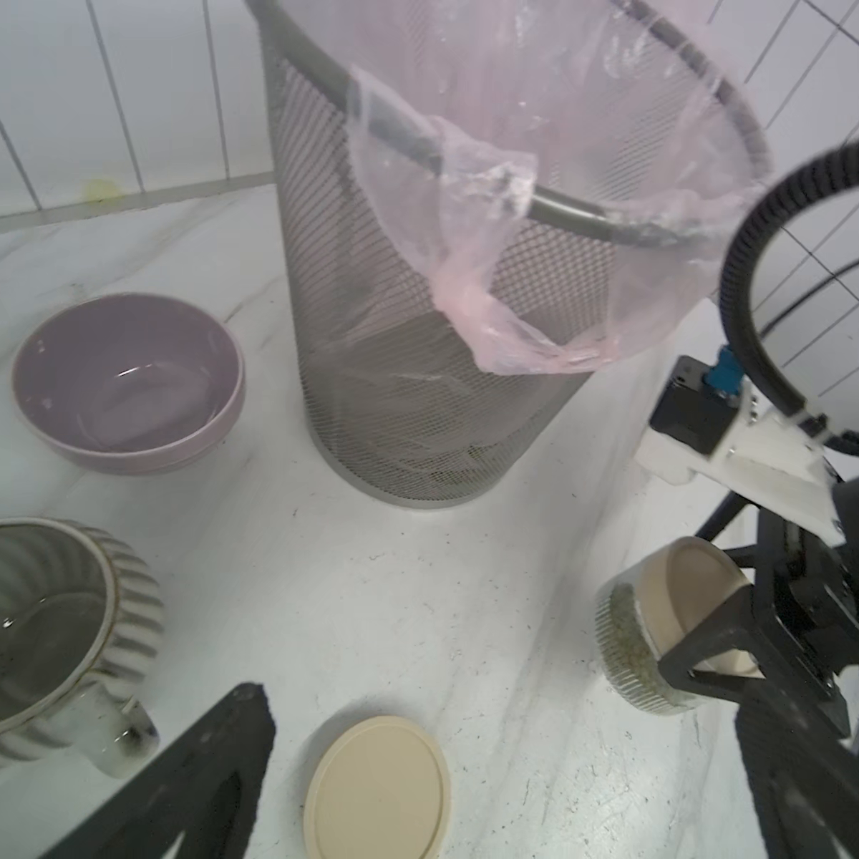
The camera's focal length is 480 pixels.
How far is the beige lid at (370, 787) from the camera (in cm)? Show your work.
True size ≈ 7.6 cm
Opposite edges: (309, 787), (449, 787)
Apparent size = 449 − 309 = 140 px
Distance = focal length × true size ÷ apparent size = 480 × 7.6 ÷ 140 = 26.1 cm
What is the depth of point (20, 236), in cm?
36.8
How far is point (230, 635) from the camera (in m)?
0.29
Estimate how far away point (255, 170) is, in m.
0.50
